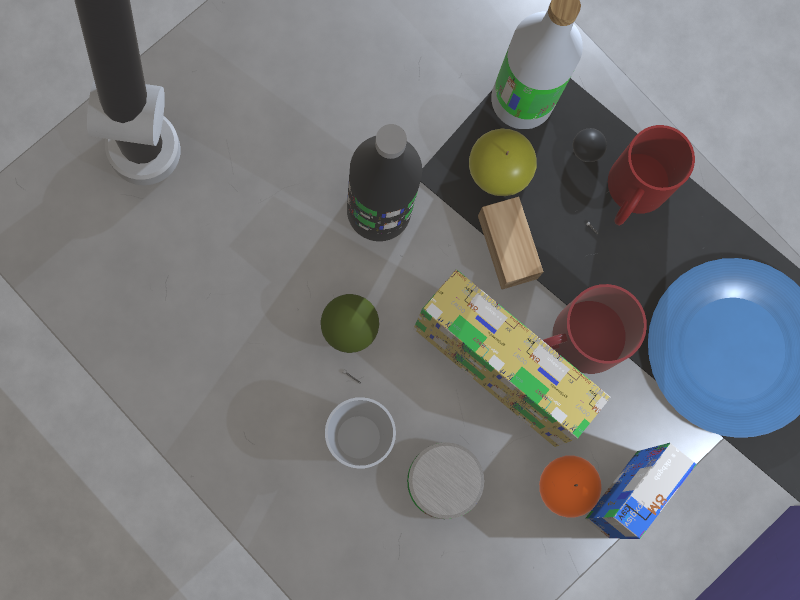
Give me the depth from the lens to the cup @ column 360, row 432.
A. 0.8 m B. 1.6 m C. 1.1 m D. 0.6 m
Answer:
B
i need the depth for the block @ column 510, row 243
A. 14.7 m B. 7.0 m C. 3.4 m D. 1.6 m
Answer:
D
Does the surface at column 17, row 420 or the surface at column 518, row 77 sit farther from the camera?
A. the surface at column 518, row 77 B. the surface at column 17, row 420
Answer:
B
